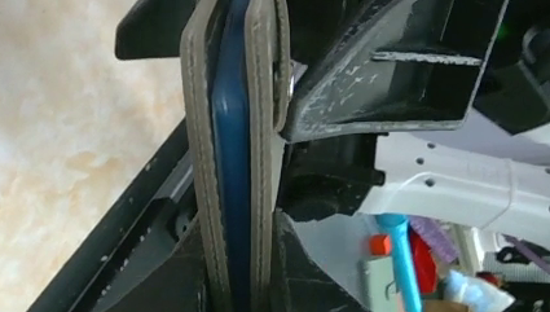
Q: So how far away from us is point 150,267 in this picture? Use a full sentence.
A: Point 150,267 appears at a camera distance of 44.3cm.
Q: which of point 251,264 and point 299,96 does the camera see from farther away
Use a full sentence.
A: Comparing point 251,264 with point 299,96, the object at greater depth is point 299,96.
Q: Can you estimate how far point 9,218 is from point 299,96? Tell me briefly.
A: Straight-line distance, point 299,96 to point 9,218: 25.9cm.
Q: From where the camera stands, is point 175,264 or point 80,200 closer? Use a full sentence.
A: Of point 175,264 and point 80,200, the shallower in depth is point 175,264.
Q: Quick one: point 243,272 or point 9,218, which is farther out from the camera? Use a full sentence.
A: Looking at point 9,218 and point 243,272, the one further back is point 9,218.
